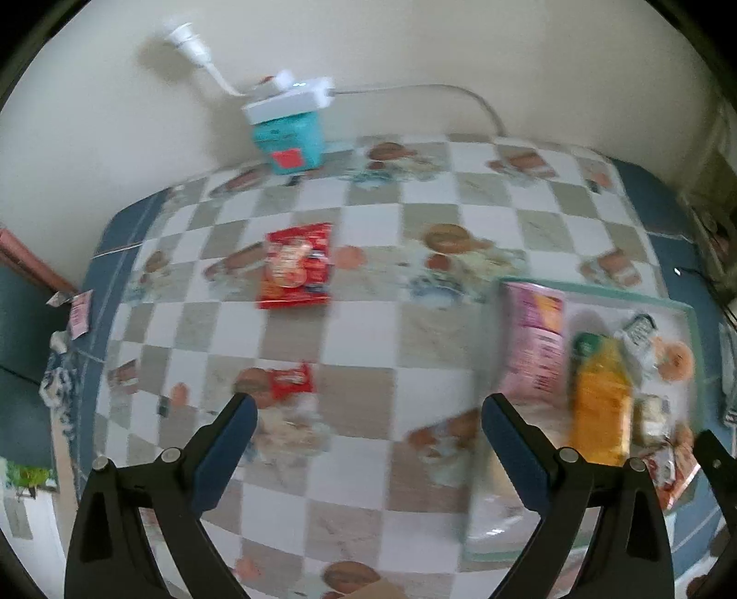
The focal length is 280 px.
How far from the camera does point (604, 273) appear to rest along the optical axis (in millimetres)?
228

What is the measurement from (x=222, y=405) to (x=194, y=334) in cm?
9.5

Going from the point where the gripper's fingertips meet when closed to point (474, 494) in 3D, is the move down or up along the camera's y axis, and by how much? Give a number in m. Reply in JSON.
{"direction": "down", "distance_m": 0.094}

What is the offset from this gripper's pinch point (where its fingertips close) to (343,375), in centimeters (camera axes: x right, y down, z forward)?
(-2.1, 1.6, 10.9)

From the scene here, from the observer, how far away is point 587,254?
240 mm

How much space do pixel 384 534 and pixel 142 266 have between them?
19.77 inches

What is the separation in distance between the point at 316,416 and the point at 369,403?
4.8 cm

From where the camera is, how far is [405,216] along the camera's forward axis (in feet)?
0.967

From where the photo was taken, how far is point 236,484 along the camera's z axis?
0.212m

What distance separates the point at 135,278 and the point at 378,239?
0.402 metres

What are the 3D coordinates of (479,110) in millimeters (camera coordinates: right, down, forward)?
(160, -295, 302)

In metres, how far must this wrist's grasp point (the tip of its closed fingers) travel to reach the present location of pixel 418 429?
0.107

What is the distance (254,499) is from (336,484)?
0.083 meters

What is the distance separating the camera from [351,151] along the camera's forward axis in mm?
360

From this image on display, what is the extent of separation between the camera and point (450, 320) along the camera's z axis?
0.242 metres

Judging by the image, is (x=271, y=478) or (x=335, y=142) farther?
(x=335, y=142)

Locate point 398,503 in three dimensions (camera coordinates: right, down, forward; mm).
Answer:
(24, 150, 190)

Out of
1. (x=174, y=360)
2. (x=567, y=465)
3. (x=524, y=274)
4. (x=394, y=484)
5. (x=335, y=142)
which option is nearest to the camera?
(x=567, y=465)

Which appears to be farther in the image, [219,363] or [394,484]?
[219,363]

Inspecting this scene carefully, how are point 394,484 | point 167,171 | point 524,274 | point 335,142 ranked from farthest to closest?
point 167,171, point 335,142, point 524,274, point 394,484

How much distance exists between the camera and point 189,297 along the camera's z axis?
306 mm

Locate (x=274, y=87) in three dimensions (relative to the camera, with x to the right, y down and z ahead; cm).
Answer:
(-11.1, -27.2, 24.0)

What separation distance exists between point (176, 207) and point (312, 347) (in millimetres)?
397

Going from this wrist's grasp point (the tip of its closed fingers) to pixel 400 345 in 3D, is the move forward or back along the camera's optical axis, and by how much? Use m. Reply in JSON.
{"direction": "forward", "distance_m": 0.111}

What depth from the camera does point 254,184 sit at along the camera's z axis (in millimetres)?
370

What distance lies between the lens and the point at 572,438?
139 mm

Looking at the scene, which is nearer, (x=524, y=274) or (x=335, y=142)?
(x=524, y=274)
